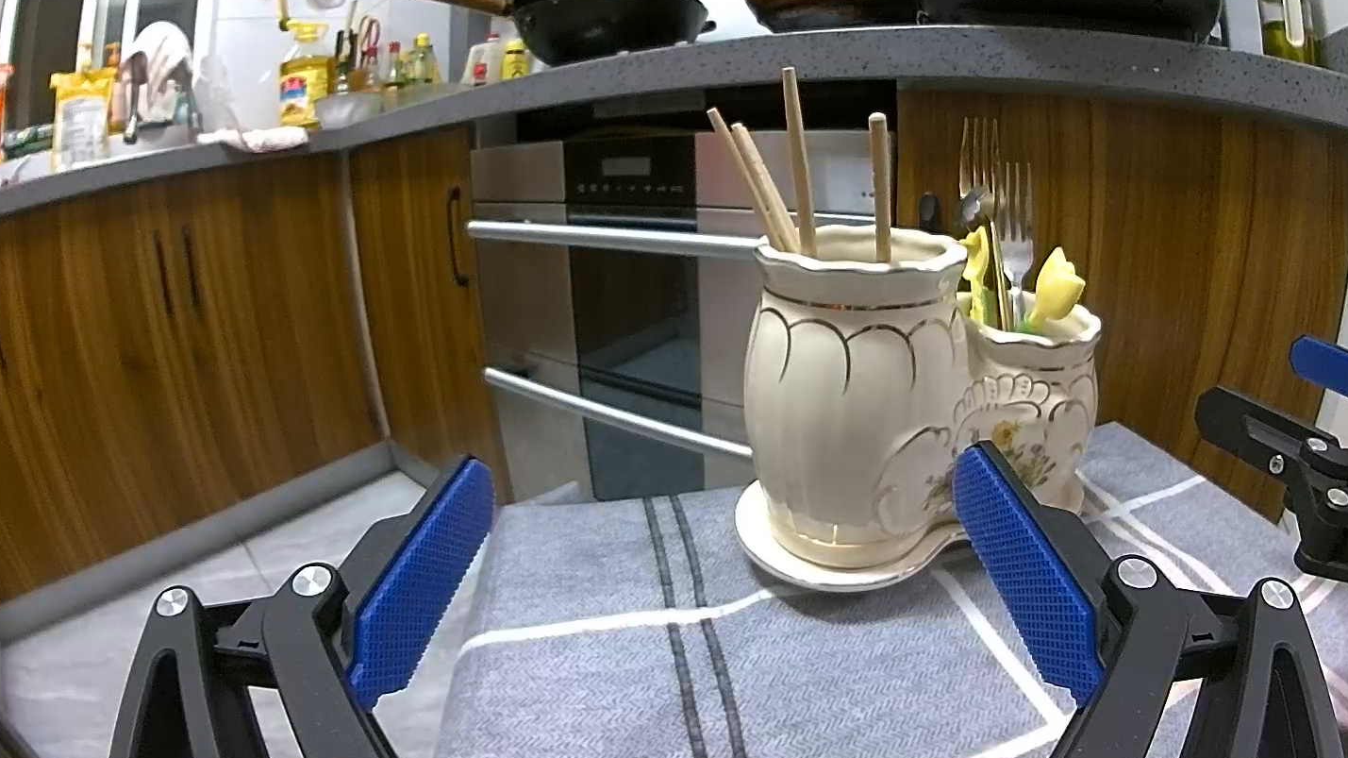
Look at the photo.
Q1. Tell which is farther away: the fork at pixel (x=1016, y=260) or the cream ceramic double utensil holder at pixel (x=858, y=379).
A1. the fork

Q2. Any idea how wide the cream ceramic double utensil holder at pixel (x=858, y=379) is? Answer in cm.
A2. about 8.4 centimeters

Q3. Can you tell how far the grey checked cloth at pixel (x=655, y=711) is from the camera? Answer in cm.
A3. about 17.0 centimeters

